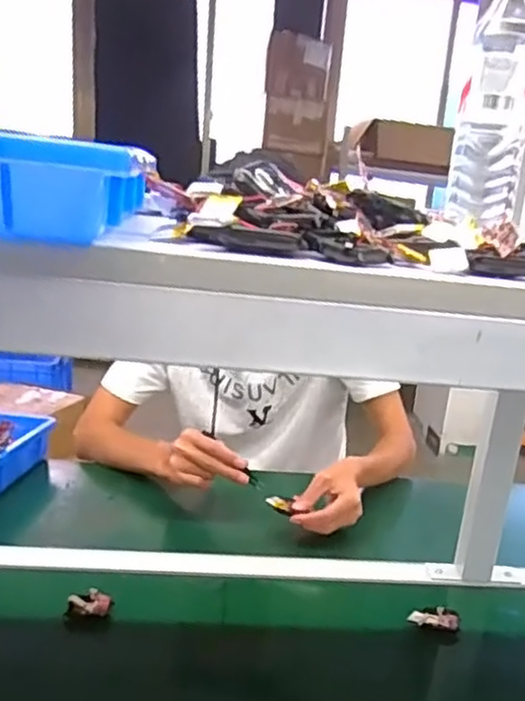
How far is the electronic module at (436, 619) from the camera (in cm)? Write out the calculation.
Endpoints: (407, 616), (460, 625)
True span ≈ 6.2 cm
Span in the image = √((460 - 407)² + (625 - 616)²) = 54 px
Focal length ≈ 700 px
Depth = focal length × true span / span in the image = 700 × 6.2 / 54 = 80.4 cm
